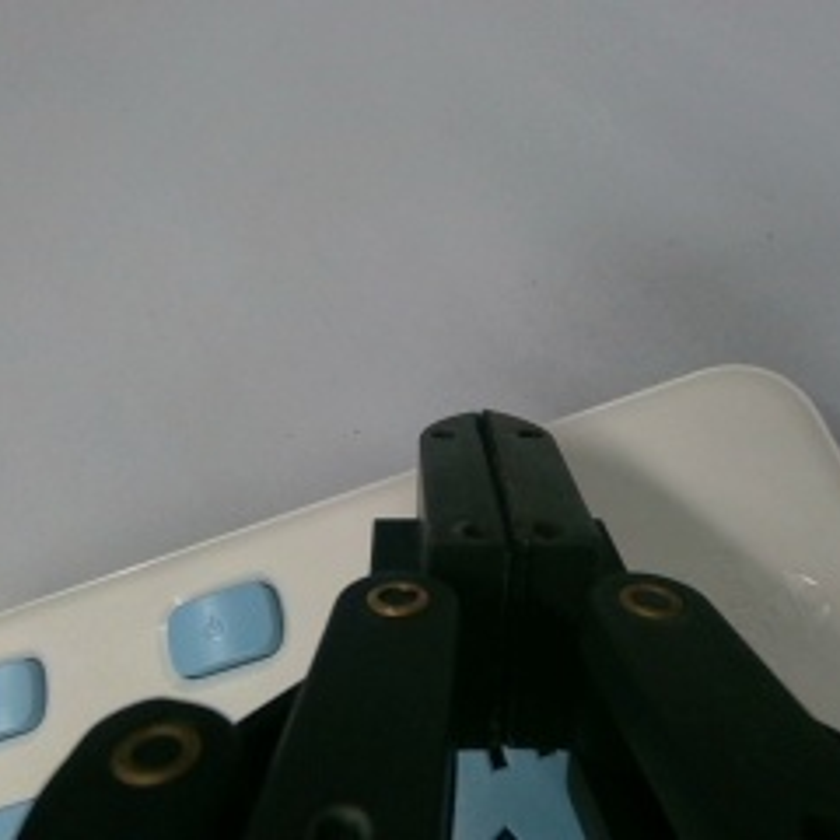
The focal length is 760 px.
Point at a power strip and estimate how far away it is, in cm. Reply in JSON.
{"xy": [719, 484], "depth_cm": 10.1}
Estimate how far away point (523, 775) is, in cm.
8.0
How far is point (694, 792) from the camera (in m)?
0.05
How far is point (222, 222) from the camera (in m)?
0.18
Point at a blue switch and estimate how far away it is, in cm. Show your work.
Pixel: (229, 621)
Edge pixels: (213, 596), (237, 665)
Span in pixels = sqrt((237 - 213)**2 + (665 - 596)**2) = 73 px
Real span ~ 1.1 cm
Depth = focal length * real span / span in pixels = 760 * 1.1 / 73 = 11.5 cm
